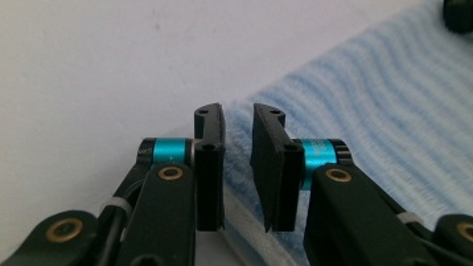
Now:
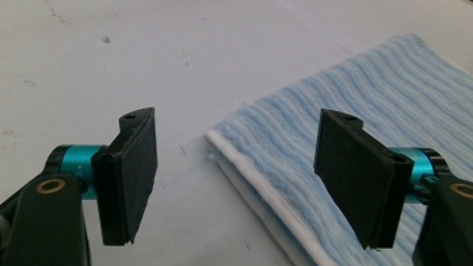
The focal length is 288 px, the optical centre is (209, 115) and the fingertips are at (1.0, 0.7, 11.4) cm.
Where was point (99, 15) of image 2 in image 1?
out of view
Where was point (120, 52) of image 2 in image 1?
[70, 11]
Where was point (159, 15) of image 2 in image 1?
out of view
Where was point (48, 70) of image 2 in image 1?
out of view
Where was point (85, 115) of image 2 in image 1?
[12, 95]
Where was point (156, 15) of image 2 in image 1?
out of view
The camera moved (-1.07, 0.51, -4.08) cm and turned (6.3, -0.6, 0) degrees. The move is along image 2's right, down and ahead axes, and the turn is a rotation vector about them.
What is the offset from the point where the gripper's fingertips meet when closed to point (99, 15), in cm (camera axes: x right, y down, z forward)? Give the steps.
In image 1: out of view, so can't triangulate
Estimated depth: about 21.7 cm
Right of the camera = (x - centre x) * depth / focal length = (99 - 209) * 21.7 / 288 = -8.3 cm
Down from the camera = (y - centre y) * depth / focal length = (15 - 115) * 21.7 / 288 = -7.5 cm
From the fingertips = (right, down, depth) - fingertips = (-8.3, -7.5, 21.7) - (1.0, 0.7, 11.4) = (-9.3, -8.2, 10.3) cm
If I closed now, would that point be between the fingertips? no
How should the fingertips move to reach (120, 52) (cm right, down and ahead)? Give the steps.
In image 1: (70, 11)
Lens distortion: small
Without the rotation = (70, 11) rotated by (-6.3, 0.6, 0) degrees = (78, 46)
Disparity in x = 78 - 120 = -42 px
Pixels from centre = 78 - 209 = -131 px
Depth = (focal length * move right - pixels from centre * move ahead) / disparity = (288 * (-1.07) - (-131) * (-4.08)) / (-42) = (-308.16 - 534.48) / (-42) = -842.64 / (-42) = 20.1 cm
Right of the camera = (x - centre x) * depth / focal length = (120 - 209) * 20.1 / 288 = -6.2 cm
Down from the camera = (y - centre y) * depth / focal length = (52 - 115) * 20.1 / 288 = -4.4 cm
From the fingertips = (right, down, depth) - fingertips = (-6.2, -4.4, 20.1) - (1.0, 0.7, 11.4) = (-7.2, -5.1, 8.7) cm
If I closed now, would that point be between the fingertips? no
